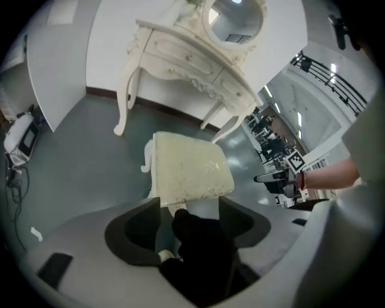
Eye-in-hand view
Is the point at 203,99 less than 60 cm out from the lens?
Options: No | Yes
No

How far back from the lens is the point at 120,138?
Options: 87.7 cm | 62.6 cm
62.6 cm

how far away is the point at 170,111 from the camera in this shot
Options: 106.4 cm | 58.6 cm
106.4 cm

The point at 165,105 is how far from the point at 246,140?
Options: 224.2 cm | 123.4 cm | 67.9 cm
224.2 cm

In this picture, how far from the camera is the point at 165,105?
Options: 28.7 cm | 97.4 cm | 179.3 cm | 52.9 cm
97.4 cm

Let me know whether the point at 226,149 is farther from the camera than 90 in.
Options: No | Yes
No

